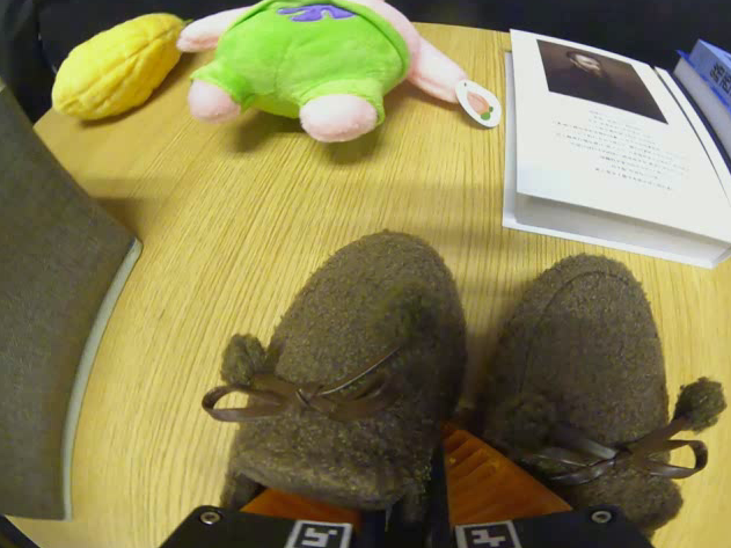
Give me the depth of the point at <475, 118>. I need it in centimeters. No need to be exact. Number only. 25
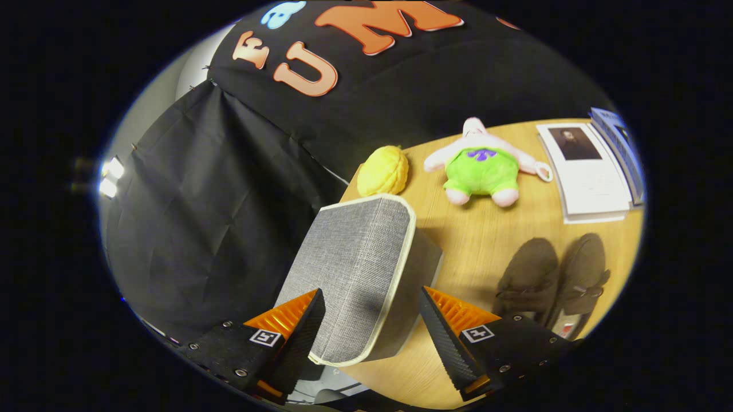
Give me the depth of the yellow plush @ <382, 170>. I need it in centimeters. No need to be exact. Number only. 47
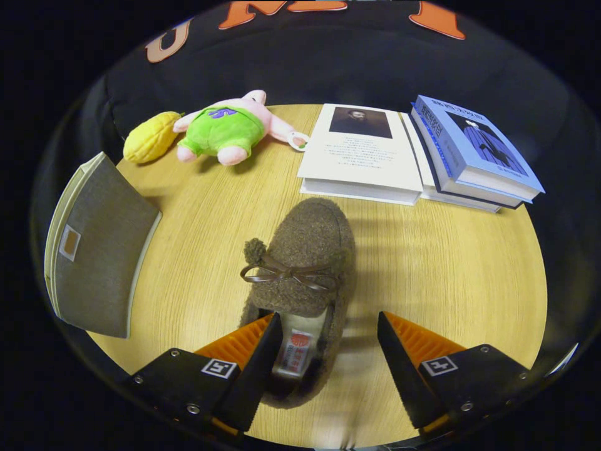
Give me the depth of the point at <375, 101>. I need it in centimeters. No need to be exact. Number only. 44
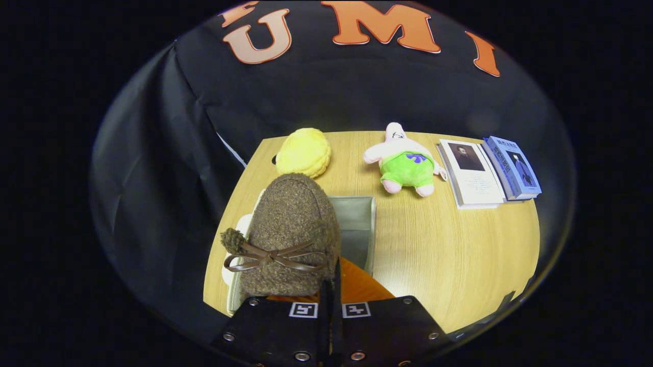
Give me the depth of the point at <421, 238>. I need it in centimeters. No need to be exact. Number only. 33
